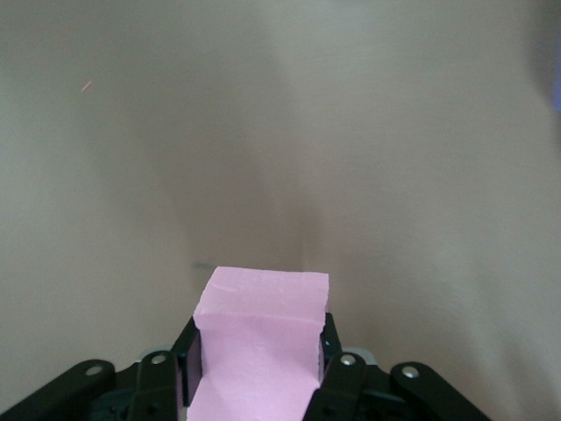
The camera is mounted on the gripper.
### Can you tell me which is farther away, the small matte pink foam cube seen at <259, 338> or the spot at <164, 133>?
spot at <164, 133>

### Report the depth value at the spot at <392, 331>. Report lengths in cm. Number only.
23.6

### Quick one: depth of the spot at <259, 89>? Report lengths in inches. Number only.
9.2

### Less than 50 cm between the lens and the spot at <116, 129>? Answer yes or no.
Yes.

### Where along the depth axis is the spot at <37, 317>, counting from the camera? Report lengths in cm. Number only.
27.1

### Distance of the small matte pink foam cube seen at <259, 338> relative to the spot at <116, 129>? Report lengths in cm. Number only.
19.6

